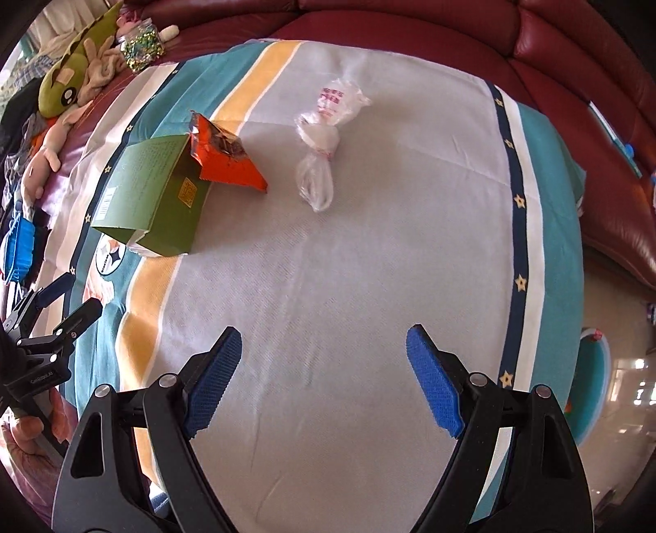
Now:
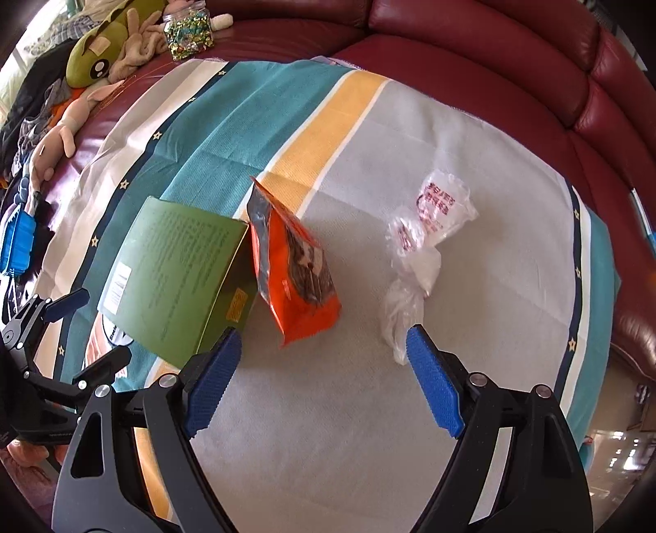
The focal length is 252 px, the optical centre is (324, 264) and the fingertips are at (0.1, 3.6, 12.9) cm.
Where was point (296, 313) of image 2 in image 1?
[214, 160]
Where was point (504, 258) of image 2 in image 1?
[411, 132]
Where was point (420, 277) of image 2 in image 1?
[317, 143]
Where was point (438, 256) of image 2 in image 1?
[333, 128]
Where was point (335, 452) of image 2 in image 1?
[279, 309]
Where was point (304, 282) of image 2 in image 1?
[219, 144]
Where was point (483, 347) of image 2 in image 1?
[404, 201]
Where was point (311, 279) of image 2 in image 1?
[224, 143]
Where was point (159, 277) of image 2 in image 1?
[134, 180]
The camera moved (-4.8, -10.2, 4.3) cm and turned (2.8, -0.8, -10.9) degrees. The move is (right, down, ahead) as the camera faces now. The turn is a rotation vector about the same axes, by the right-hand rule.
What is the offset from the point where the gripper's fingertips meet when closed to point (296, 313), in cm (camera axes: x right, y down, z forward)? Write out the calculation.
Match in image 1: (214, 160)
Lens distortion: too large to triangulate
Estimated depth: about 11.5 cm
Right of the camera = (x - centre x) * depth / focal length = (296 - 324) * 11.5 / 252 = -1.3 cm
Down from the camera = (y - centre y) * depth / focal length = (313 - 264) * 11.5 / 252 = 2.2 cm
From the fingertips = (right, down, depth) - fingertips = (-1.3, 2.2, 11.5) - (0.1, 3.6, 12.9) = (-1.4, -1.4, -1.4) cm
Between the fingers? maybe
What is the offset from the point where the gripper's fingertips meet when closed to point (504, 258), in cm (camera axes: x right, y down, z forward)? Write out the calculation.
Match in image 1: (411, 132)
Lens distortion: too large to triangulate
Estimated depth: about 19.2 cm
Right of the camera: about 16.7 cm
Down from the camera: about -0.5 cm
From the fingertips = (right, down, depth) - fingertips = (16.7, -0.5, 19.2) - (0.1, 3.6, 12.9) = (16.6, -4.1, 6.3) cm
Between the fingers? no
